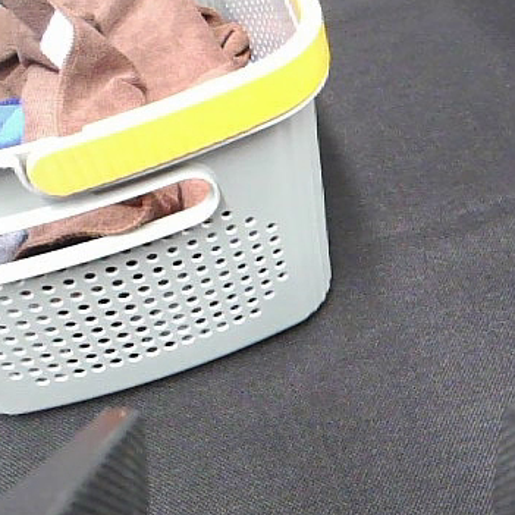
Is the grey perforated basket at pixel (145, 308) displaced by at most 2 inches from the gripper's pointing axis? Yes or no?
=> No
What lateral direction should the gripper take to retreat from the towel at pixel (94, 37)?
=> Right
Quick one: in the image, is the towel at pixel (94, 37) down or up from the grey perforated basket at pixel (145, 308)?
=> Up
